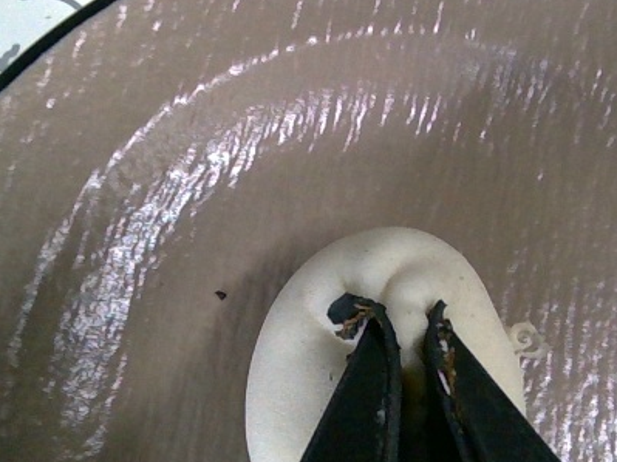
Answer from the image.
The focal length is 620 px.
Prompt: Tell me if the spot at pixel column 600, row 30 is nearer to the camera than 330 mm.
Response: yep

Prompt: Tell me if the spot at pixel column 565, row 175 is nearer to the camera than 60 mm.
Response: nope

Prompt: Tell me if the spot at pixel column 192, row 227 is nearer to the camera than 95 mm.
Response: nope

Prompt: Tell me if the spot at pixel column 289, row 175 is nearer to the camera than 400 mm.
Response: yep

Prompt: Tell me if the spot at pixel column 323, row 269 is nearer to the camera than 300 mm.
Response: yep

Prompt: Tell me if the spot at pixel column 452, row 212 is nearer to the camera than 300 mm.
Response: yep

